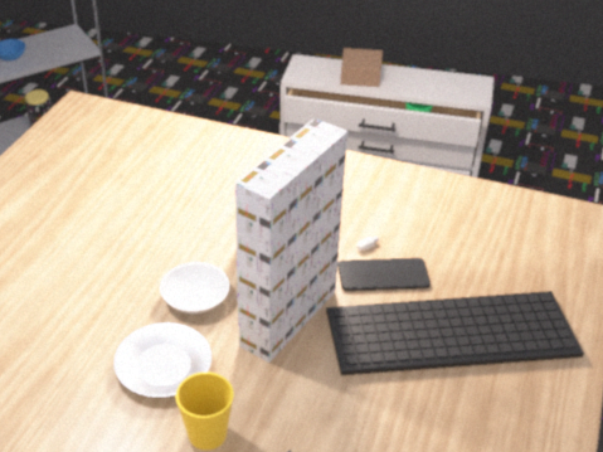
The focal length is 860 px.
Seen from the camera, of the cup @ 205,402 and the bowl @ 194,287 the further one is the bowl.
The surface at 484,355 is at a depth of 127 centimetres.
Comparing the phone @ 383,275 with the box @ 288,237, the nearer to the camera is the box.
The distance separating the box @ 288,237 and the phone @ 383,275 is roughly 30 centimetres.
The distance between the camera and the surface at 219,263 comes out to 143 centimetres.
